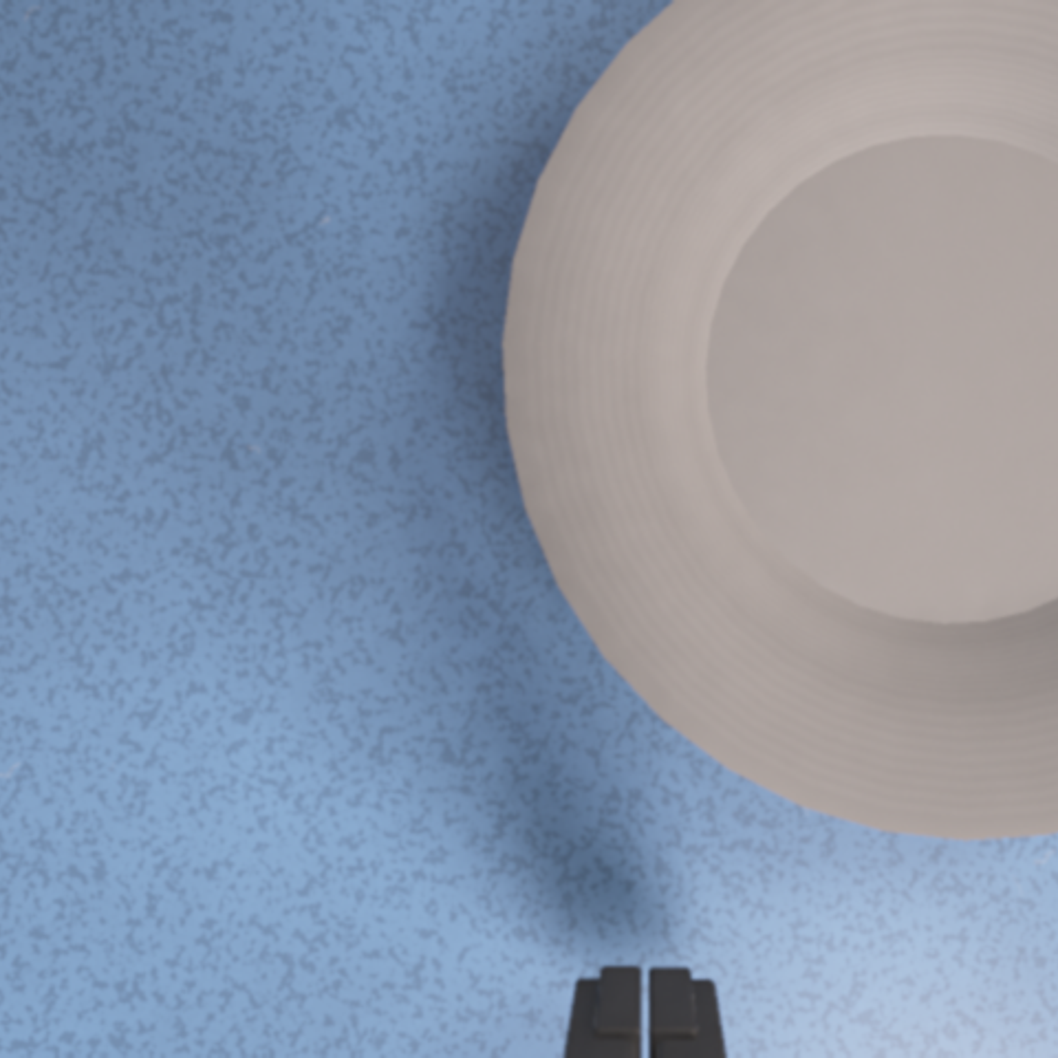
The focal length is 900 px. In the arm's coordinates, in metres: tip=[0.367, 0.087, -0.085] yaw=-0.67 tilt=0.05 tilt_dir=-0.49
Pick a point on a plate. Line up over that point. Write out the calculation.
Plate: pixel (946, 395)
Where the gripper would land: (642, 975)
Error right in the picture: about 0.052 m
Error up in the picture: about 0.100 m
Picture right, in the arm's axes = (cos(yaw), sin(yaw)) = (cos(-0.67), sin(-0.67)) = (0.784, -0.621)
Picture up, in the arm's axes = (-sin(yaw), cos(yaw)) = (0.621, 0.784)
Move = error right * picture right + error up * picture up = 0.052 * (0.784, -0.621) + 0.100 * (0.621, 0.784) = (0.103, 0.046) m
New position = tip + move = (0.367, 0.087) + (0.103, 0.046) = (0.470, 0.133) m
Distance to move = sqrt(0.103^2 + 0.046^2) = 0.113 m
Lined up before the move (within 0.02 m)? 0.113 >= 0.02, so no
